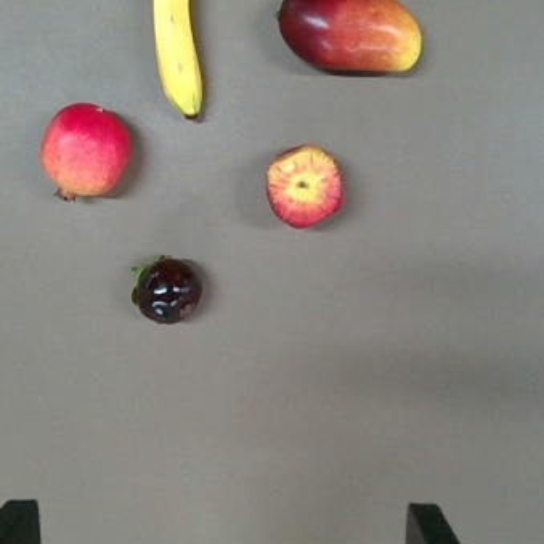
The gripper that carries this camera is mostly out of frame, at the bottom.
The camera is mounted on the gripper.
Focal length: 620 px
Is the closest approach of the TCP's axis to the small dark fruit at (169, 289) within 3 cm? No
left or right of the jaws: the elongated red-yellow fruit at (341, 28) Right
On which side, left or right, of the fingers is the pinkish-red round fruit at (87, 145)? Left
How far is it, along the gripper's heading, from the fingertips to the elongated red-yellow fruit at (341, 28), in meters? 0.360 m
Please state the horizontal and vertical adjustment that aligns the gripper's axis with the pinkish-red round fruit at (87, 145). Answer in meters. 0.135 m to the left / 0.160 m up
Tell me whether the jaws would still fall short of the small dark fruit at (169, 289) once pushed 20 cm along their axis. Yes
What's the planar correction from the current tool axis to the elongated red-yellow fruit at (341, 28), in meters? 0.074 m to the right / 0.252 m up
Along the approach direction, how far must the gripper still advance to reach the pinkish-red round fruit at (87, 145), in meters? 0.366 m
